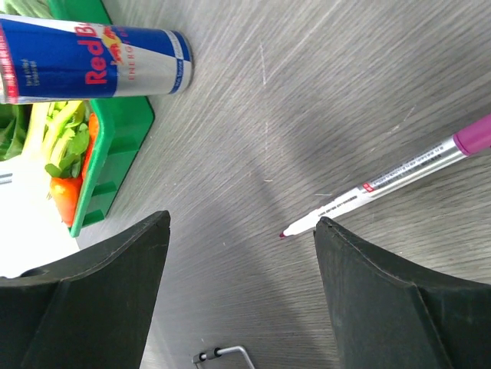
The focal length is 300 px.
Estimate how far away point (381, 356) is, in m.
0.078
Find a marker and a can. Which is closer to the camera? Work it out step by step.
Marker: at (399, 183), depth ≈ 14.6 cm
Can: at (92, 58), depth ≈ 19.8 cm
Compare the depths: 14.6 < 19.8
Answer: marker
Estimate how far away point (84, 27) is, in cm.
20.0
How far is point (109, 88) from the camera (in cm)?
21.7
